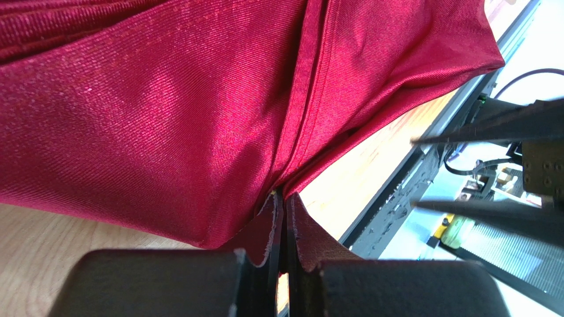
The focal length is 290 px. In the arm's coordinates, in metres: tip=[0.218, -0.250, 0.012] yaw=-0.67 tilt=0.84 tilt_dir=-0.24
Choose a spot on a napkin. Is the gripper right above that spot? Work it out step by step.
Napkin: at (198, 119)
Where the gripper would land: (274, 191)
Gap right in the picture ~ -0.038 m
Gap up in the picture ~ 0.054 m
Picture right, in the arm's axes = (cos(yaw), sin(yaw)) = (cos(-0.67), sin(-0.67)) = (0.784, -0.621)
Picture up, in the arm's axes = (-sin(yaw), cos(yaw)) = (0.621, 0.784)
Move = gap right * picture right + gap up * picture up = -0.038 * (0.784, -0.621) + 0.054 * (0.621, 0.784) = (0.004, 0.066) m
New position = tip + move = (0.218, -0.250) + (0.004, 0.066) = (0.222, -0.184) m
Distance to move = sqrt(0.004**2 + 0.066**2) = 0.066 m
Lined up (within 0.02 m)? 0.066 >= 0.02, so no
